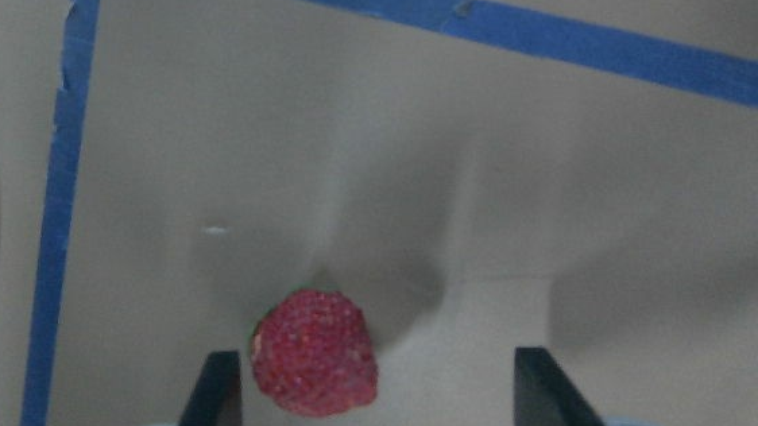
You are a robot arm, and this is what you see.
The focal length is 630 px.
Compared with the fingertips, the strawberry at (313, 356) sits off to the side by 0.6 in left.
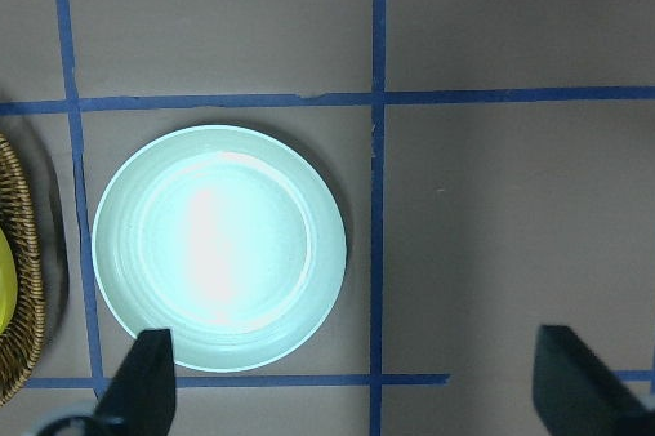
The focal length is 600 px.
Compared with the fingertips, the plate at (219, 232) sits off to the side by 3.6 in left.
